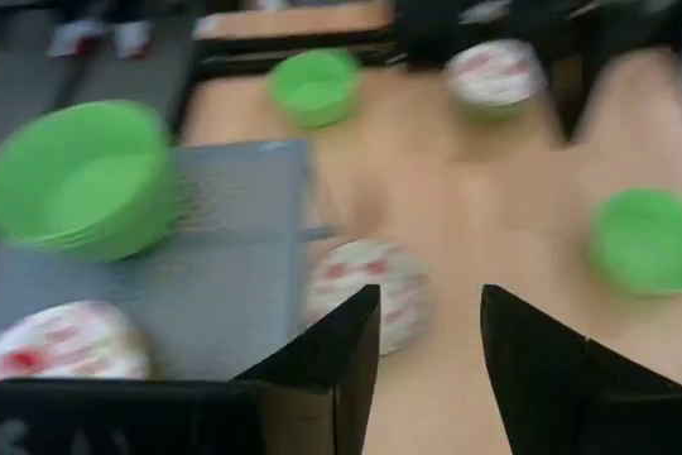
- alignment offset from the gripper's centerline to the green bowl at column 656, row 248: right by 0.28 m / down by 0.11 m
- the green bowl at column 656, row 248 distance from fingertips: 0.44 m
